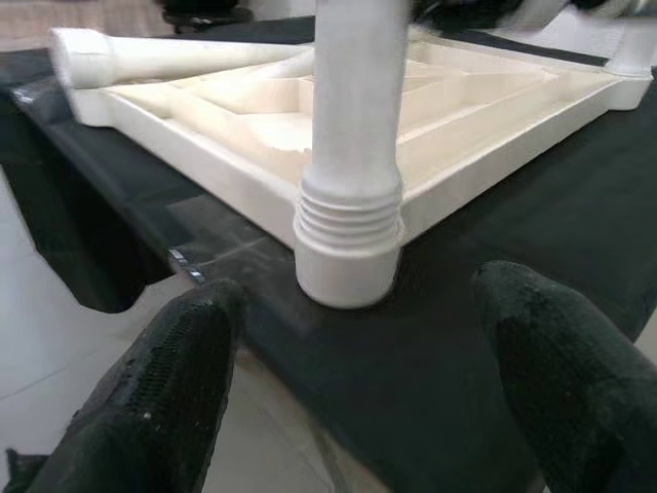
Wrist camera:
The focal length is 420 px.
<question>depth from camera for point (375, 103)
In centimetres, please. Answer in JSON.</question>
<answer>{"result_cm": 16}</answer>
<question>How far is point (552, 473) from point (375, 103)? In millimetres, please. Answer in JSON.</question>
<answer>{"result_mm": 135}</answer>
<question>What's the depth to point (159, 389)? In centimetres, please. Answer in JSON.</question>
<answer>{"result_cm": 6}</answer>
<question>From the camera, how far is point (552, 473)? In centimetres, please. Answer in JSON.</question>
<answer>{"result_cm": 7}</answer>
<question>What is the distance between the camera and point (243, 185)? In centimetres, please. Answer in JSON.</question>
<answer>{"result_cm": 28}</answer>
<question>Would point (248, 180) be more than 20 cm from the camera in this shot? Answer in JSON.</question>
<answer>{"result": true}</answer>
